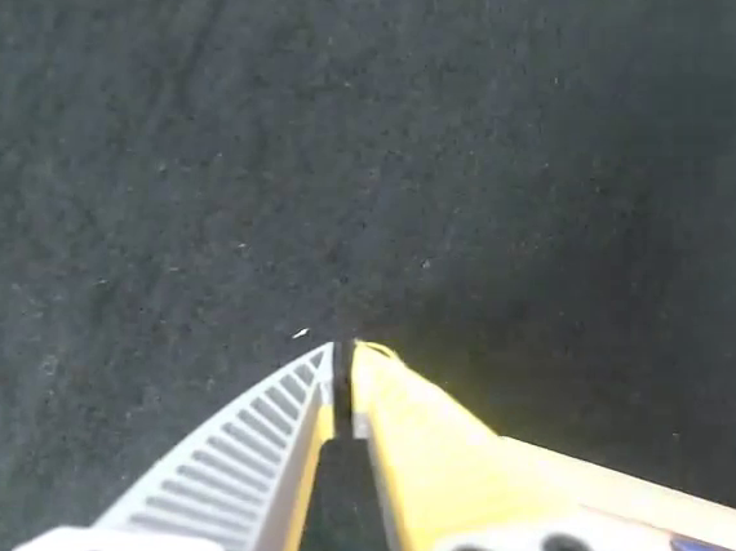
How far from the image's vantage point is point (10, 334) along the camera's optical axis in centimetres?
15.3

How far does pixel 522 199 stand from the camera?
0.556ft

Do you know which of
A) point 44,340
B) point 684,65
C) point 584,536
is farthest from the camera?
point 684,65

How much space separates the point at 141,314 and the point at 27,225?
36 millimetres

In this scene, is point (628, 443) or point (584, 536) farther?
point (628, 443)

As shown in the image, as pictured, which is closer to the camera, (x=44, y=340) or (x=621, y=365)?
(x=44, y=340)

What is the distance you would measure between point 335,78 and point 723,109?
11.7 centimetres

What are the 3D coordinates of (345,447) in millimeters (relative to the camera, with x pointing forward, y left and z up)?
(165, 6, -48)

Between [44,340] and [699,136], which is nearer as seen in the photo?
[44,340]

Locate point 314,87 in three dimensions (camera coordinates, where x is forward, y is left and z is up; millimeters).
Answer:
(160, 15, 51)

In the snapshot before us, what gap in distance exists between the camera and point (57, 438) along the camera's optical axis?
15.5 cm

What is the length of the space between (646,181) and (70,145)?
0.161 m

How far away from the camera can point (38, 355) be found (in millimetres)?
154

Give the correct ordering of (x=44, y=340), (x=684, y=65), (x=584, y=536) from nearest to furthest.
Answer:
(x=584, y=536) → (x=44, y=340) → (x=684, y=65)

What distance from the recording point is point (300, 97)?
0.523 ft

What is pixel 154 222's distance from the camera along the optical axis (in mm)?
156

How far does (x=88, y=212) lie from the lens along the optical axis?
0.154 m

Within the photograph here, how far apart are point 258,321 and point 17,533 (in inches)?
3.25

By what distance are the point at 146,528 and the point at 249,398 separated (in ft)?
0.112

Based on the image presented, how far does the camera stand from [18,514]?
0.504 feet

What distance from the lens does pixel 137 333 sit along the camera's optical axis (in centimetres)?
15.7

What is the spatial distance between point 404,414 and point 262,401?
2.7cm

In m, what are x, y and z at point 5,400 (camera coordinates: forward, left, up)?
(0.153, 0.094, -0.032)
